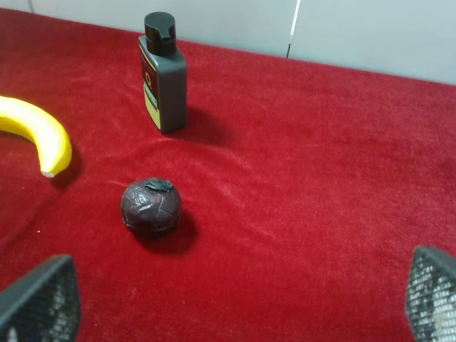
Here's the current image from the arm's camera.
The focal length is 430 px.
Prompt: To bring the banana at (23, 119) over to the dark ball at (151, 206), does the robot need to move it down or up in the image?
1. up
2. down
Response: 2. down

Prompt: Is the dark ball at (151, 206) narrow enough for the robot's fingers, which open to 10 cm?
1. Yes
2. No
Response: 1. Yes

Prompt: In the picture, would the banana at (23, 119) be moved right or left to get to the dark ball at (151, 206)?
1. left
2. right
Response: 2. right

